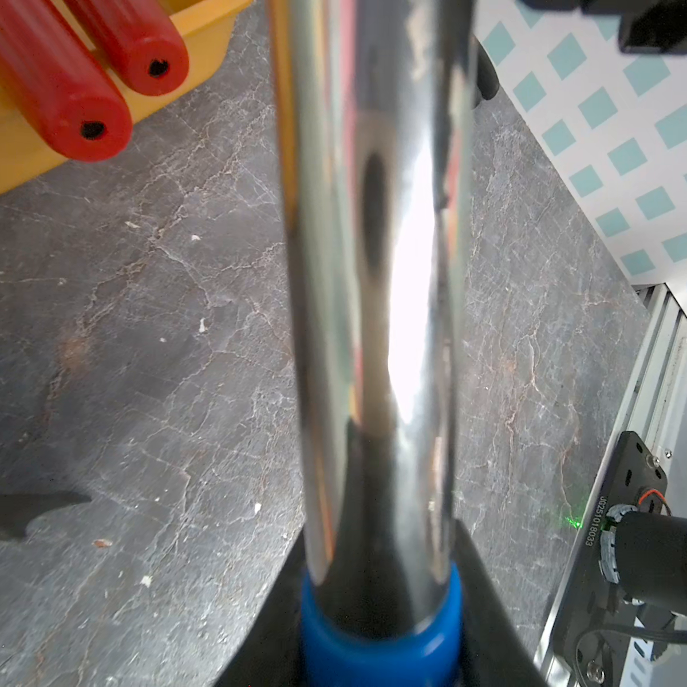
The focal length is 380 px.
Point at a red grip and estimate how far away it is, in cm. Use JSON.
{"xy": [67, 98], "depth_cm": 10.6}
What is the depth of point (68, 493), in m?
0.167
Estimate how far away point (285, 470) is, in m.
0.214
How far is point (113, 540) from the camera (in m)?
0.171
